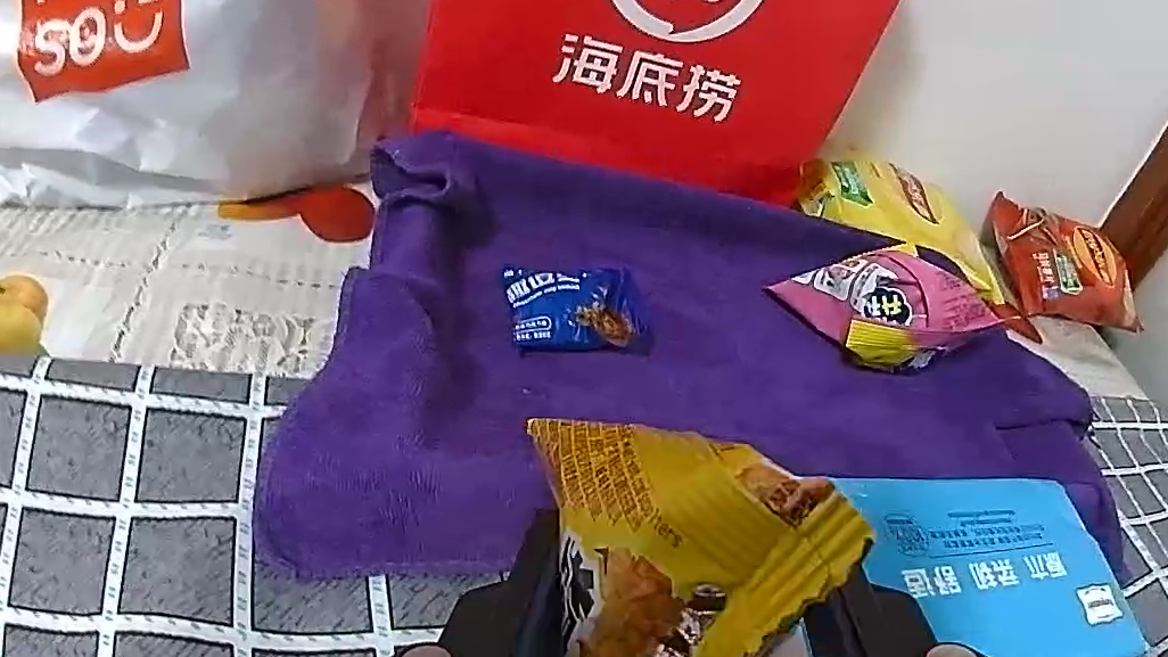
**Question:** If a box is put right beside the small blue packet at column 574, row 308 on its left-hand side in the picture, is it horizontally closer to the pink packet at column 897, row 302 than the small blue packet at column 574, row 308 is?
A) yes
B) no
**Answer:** B

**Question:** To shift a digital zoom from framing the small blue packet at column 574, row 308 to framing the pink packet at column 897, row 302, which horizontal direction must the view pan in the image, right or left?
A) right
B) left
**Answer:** A

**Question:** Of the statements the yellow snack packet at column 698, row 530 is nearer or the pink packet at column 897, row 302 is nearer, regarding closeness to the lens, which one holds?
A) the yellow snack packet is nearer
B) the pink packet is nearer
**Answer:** A

